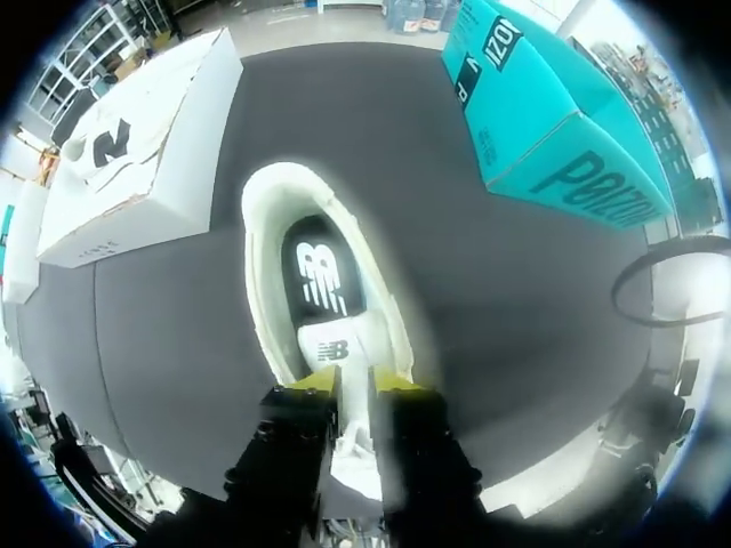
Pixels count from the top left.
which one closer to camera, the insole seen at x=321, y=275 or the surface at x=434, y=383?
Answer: Between the insole seen at x=321, y=275 and the surface at x=434, y=383, the one closer to the camera is the insole seen at x=321, y=275.
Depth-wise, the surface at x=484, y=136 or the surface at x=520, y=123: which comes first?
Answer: In the depth comparison of the surface at x=484, y=136 and the surface at x=520, y=123, the closer one is the surface at x=520, y=123.
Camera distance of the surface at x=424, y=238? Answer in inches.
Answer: The distance between the camera and the surface at x=424, y=238 comes out to 9.0 inches.
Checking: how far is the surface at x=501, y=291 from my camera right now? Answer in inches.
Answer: Relative to the camera, the surface at x=501, y=291 sits at a depth of 8.9 inches.
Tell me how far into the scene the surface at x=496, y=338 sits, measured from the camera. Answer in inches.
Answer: From the viewpoint of this photo, the surface at x=496, y=338 is 8.7 inches away.
